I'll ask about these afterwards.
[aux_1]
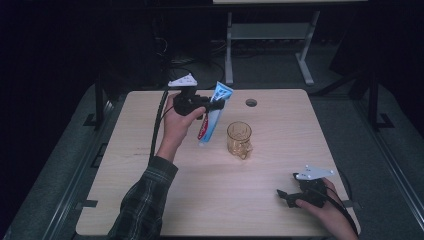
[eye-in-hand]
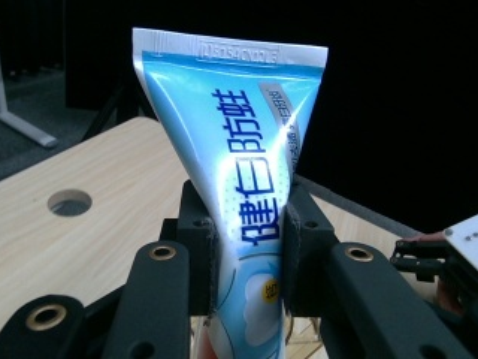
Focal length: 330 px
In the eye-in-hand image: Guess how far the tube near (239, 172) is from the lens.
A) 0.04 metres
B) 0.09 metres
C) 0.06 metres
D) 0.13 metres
B
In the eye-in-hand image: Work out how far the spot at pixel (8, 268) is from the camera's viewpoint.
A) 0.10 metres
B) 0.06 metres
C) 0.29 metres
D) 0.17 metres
C
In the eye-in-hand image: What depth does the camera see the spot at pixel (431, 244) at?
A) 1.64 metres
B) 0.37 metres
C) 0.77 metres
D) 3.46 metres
B
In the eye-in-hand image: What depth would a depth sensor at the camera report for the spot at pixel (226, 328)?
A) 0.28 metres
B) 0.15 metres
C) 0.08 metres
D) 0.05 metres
C
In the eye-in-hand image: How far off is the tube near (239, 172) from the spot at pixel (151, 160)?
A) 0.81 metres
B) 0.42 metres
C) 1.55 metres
B
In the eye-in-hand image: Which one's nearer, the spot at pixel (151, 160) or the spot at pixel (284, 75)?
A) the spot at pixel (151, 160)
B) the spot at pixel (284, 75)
B
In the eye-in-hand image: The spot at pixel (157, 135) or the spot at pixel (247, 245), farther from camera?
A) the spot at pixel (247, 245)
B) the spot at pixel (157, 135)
B
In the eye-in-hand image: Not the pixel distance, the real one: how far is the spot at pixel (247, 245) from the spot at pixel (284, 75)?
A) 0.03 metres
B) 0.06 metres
B
